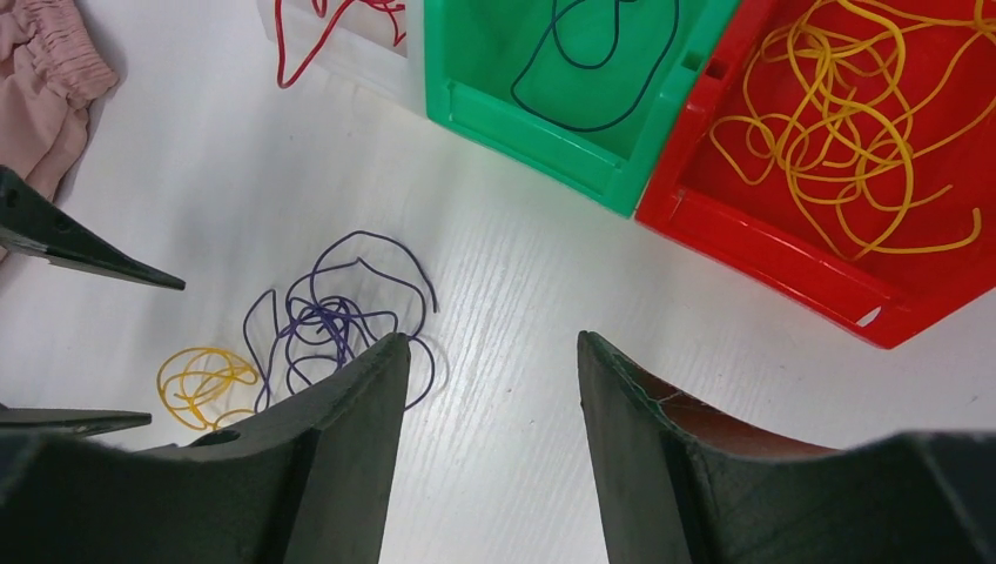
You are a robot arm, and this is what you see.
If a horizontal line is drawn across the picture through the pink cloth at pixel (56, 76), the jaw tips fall below it.
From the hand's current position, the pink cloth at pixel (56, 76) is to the left.
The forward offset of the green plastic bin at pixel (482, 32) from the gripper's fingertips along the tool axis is 0.173 meters.
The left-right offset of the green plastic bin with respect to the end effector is 0.005 meters left.
